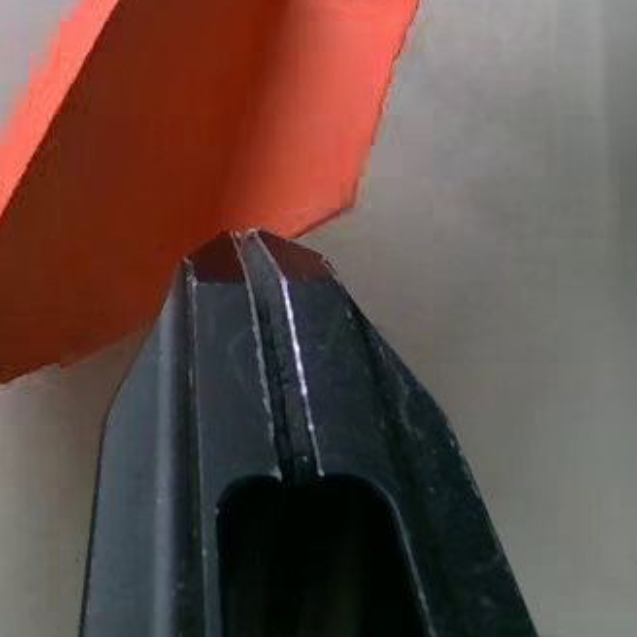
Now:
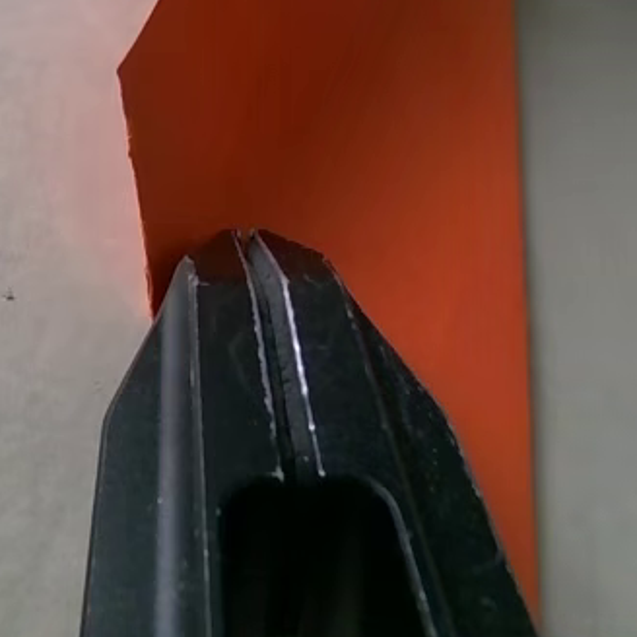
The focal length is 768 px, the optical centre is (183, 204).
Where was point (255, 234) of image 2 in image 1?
on the gripper
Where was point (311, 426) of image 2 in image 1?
on the gripper
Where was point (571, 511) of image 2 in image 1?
hidden
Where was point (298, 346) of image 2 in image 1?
on the gripper
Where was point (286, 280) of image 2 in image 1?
on the gripper
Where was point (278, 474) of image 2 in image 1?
on the gripper
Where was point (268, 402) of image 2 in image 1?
on the gripper
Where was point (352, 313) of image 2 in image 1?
on the gripper
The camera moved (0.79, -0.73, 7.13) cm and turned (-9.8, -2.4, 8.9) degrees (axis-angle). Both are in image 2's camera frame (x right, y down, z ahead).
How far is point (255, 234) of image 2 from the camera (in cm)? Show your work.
Same point in image 1: it moves with the camera, so can't triangulate
Depth ≈ 9.2 cm
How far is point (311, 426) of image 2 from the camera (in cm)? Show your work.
Same point in image 1: it moves with the camera, so can't triangulate
Depth ≈ 6.1 cm
